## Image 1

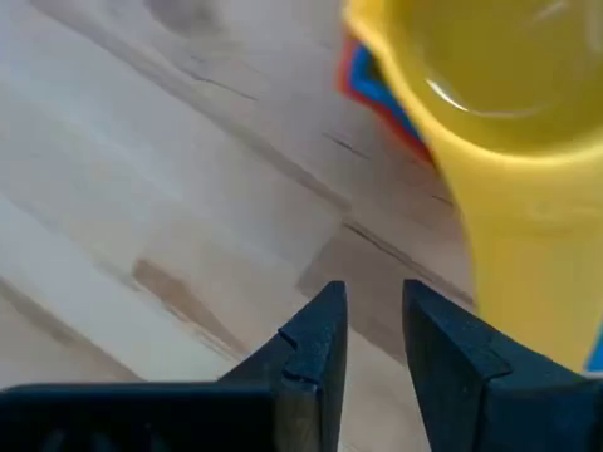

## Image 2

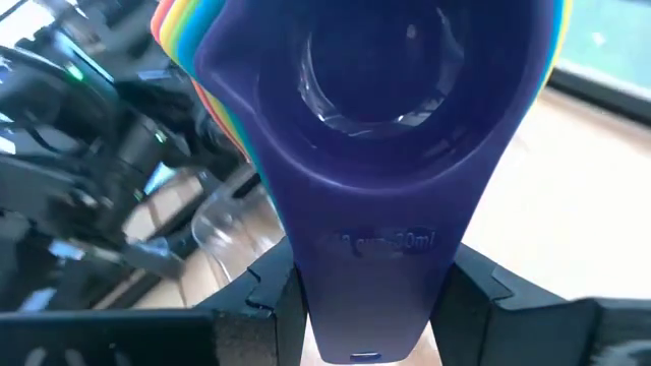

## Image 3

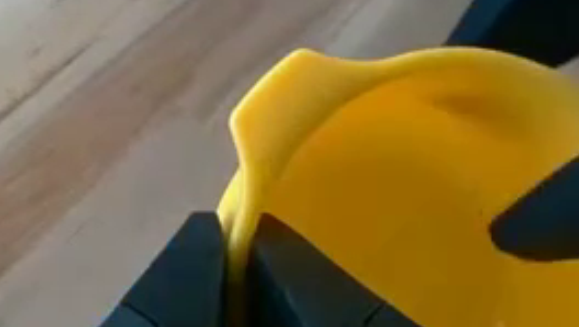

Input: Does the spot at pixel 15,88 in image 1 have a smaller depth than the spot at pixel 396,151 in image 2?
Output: no
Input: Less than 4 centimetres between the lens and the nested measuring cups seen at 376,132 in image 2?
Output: no
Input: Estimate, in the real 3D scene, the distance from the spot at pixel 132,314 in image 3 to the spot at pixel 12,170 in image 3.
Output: 20.8 centimetres
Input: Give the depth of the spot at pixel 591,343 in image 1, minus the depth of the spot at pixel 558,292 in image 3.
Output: -2.5 centimetres
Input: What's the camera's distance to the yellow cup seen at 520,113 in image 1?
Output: 12.7 centimetres
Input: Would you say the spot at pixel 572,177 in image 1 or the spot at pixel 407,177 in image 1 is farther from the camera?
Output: the spot at pixel 407,177 in image 1
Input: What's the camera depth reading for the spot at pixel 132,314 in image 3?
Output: 7.1 centimetres
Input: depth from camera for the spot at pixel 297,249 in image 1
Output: 17.1 centimetres
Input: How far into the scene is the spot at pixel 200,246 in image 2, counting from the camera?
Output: 48.5 centimetres
